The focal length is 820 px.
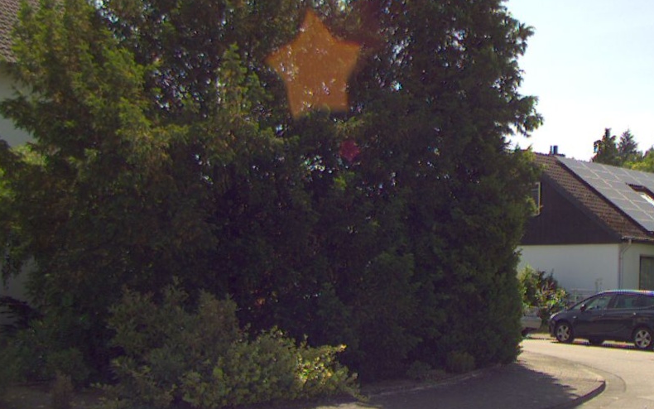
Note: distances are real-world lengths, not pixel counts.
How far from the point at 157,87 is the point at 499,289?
6354 mm

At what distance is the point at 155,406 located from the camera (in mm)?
8413

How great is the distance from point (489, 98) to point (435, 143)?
57.3 inches

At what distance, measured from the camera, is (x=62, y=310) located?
10374 mm

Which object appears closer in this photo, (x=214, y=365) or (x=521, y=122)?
(x=214, y=365)

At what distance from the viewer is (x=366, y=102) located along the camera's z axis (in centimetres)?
1290

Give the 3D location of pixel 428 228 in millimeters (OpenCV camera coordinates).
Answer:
(1691, 391, 13546)

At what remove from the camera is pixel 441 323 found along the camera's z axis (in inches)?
509

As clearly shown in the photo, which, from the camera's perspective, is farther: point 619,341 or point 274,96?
point 619,341

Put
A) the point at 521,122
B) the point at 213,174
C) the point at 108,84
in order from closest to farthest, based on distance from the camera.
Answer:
the point at 108,84, the point at 213,174, the point at 521,122

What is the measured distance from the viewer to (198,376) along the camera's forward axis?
8.87 m

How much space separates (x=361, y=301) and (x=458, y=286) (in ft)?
9.98

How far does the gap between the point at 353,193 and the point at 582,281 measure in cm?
2192

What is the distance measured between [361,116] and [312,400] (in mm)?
4227

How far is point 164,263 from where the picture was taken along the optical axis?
10.7 meters

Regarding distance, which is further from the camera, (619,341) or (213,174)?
(619,341)

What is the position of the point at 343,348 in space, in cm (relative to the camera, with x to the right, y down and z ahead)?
(24, 194, 1128)

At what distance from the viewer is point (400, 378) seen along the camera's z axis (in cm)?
1078

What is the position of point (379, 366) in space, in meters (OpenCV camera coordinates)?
(0.79, 2.32, 11.99)

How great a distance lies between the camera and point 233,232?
13.1 m

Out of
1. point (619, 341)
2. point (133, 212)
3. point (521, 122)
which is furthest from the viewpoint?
point (619, 341)

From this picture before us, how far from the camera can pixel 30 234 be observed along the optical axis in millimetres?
12870

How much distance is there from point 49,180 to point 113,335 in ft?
15.9
